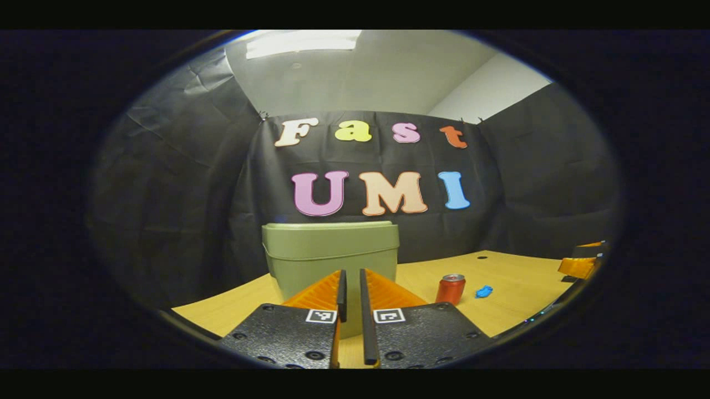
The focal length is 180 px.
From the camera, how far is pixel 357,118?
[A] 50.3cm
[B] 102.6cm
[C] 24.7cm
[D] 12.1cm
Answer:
B
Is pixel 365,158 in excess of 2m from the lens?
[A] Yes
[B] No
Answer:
B
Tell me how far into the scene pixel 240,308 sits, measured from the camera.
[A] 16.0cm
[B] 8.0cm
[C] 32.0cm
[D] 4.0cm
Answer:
C
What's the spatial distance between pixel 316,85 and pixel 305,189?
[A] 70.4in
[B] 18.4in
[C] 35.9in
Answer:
A
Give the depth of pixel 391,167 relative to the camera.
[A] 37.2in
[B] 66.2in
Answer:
A
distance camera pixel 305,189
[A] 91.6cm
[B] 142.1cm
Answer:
A
